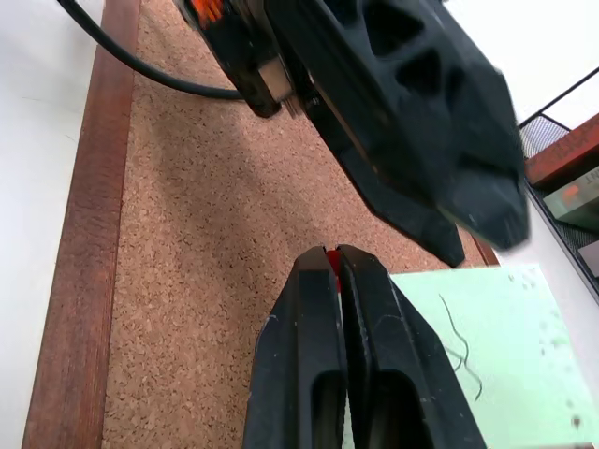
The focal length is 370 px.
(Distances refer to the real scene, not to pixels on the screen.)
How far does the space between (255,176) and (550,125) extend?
1.553 ft

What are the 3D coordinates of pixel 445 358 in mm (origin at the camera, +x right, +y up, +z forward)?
(25, -22, 61)

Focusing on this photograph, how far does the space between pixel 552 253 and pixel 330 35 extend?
1.440 ft

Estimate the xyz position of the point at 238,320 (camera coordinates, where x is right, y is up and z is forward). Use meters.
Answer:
(-0.022, -0.037, 0.144)

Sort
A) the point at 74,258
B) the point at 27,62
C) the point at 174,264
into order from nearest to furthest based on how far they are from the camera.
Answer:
the point at 74,258
the point at 174,264
the point at 27,62

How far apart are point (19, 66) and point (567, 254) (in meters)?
0.52

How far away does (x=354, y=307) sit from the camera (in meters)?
0.07

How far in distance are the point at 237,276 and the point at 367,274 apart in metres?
0.09

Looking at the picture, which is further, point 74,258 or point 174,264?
point 174,264

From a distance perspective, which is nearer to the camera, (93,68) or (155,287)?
(155,287)

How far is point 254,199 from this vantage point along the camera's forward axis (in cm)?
18.4

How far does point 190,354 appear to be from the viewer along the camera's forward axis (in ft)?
0.42

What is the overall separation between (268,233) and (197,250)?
1.49 inches

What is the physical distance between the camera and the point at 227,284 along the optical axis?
15.0 centimetres

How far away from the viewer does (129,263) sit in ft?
0.44

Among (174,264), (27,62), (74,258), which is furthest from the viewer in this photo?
(27,62)

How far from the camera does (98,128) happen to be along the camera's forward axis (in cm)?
15.4

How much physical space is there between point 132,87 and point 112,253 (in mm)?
92

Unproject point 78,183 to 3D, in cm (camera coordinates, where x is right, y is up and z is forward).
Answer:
(-8.1, 1.6, 13.7)

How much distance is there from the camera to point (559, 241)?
42.9cm

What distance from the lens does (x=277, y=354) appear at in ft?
0.21

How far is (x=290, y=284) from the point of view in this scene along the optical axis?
0.262 ft

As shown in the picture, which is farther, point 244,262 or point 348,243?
point 348,243
